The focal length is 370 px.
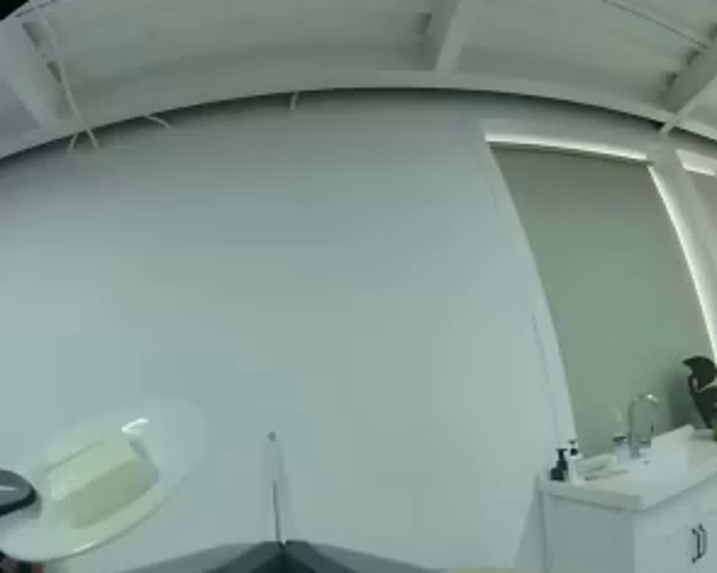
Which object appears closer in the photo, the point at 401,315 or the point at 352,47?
the point at 401,315

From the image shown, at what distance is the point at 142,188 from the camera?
60.29 inches

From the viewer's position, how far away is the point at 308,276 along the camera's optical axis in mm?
1459

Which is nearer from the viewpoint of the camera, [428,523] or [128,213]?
[428,523]

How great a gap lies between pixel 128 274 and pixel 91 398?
0.537 meters

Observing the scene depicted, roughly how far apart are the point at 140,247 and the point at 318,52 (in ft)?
4.098

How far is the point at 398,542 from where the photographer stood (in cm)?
111.5

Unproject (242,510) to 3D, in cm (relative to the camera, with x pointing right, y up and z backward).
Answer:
(-38.8, -77.3, -107.8)

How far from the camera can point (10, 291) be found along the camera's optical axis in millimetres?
1254

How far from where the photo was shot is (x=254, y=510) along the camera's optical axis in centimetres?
108.5

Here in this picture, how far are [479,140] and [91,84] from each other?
1.936 m

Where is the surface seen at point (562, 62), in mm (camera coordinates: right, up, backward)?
(1169, 1294, -1939)

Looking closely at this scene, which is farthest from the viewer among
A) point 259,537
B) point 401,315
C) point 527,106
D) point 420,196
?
point 527,106

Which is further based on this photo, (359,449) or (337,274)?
(337,274)

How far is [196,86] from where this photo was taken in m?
1.588

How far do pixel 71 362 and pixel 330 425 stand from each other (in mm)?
1073

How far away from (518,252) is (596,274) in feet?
1.903

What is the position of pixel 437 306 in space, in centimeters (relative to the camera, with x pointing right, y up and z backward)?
(31.6, -7.3, -148.8)

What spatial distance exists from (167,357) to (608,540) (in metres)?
1.659

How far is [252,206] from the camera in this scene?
1.556 meters

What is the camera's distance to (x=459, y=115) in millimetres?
1943

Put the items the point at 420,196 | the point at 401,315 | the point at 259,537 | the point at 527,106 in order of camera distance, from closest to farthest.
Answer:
the point at 259,537 < the point at 401,315 < the point at 420,196 < the point at 527,106

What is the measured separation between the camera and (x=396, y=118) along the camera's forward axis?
6.125 ft
